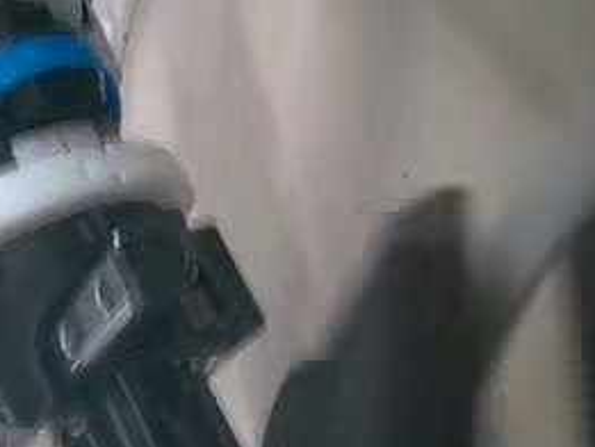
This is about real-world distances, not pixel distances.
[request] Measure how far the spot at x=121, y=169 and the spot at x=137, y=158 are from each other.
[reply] 0.6 cm
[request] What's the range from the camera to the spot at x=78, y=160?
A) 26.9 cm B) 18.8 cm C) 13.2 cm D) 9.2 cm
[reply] B
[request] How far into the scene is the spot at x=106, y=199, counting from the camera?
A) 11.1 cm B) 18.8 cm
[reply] B
